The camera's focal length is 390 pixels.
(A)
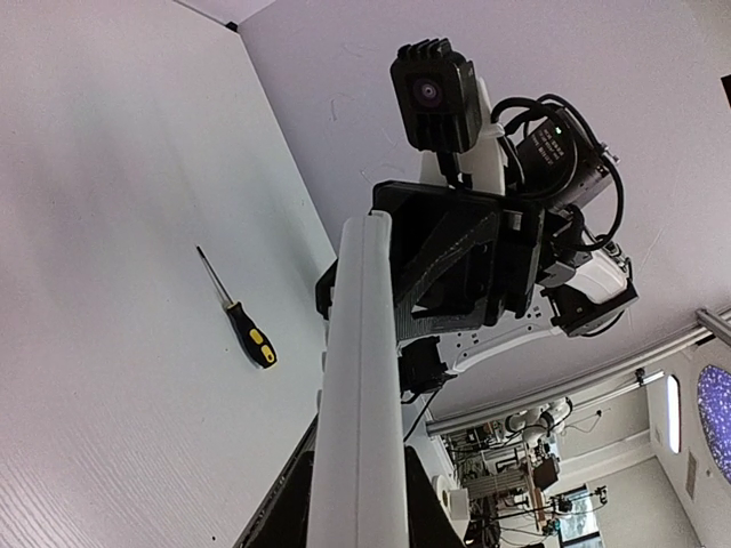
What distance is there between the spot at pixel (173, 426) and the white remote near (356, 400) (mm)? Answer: Somewhere around 289 millimeters.
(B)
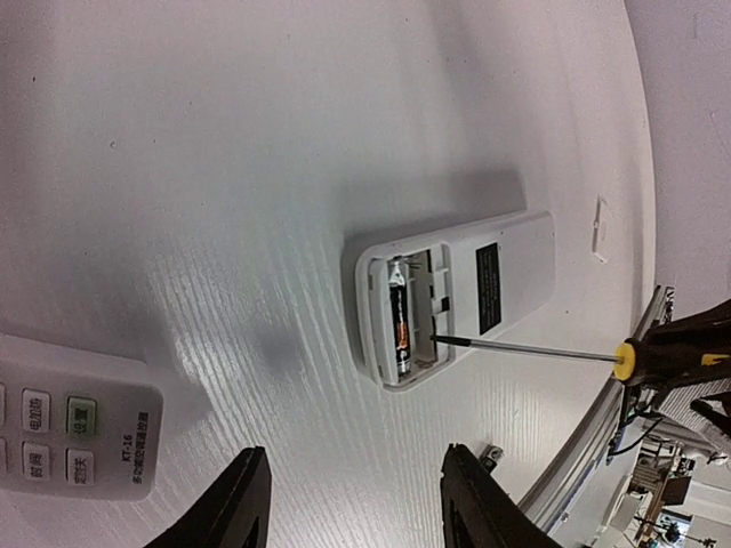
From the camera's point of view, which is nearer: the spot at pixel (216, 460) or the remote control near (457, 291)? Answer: The spot at pixel (216, 460), it seems.
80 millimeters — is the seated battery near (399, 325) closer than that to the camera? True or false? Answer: False.
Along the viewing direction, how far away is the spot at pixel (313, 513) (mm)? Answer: Depth: 136 millimeters.
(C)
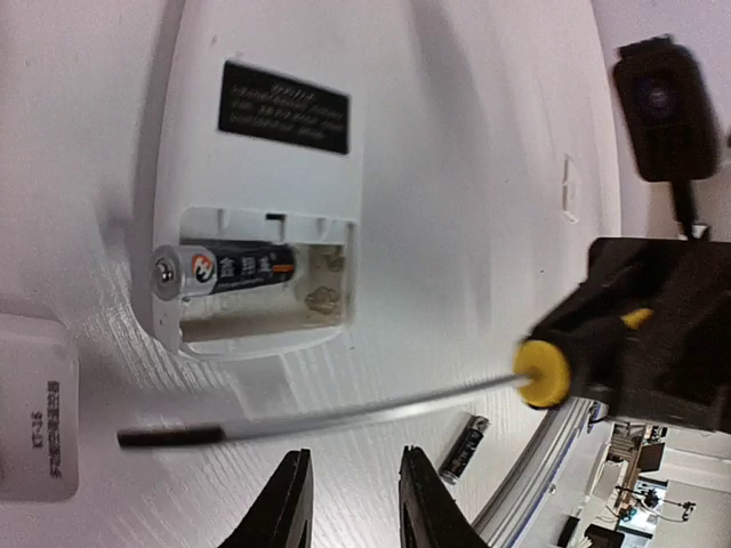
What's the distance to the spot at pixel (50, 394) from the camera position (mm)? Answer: About 53 millimeters from the camera.
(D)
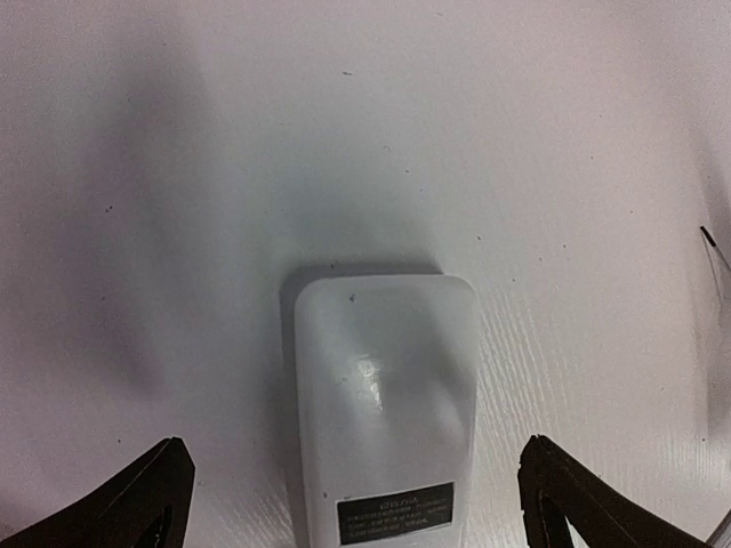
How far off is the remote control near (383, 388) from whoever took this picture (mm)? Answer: The depth is 104 millimeters.
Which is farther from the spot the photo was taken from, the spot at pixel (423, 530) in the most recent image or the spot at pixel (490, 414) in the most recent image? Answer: The spot at pixel (490, 414) in the most recent image lies farther out.
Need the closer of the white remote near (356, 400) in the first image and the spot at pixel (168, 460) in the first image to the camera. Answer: Should be the white remote near (356, 400) in the first image.
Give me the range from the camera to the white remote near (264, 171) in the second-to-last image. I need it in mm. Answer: Maybe 84 millimeters.
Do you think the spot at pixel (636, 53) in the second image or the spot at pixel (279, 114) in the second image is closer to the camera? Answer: Going with the spot at pixel (279, 114) in the second image.
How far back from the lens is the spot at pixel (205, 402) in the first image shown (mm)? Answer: The spot at pixel (205, 402) in the first image shown sits about 337 millimeters away.
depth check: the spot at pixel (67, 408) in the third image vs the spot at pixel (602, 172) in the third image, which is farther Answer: That's the spot at pixel (602, 172) in the third image.
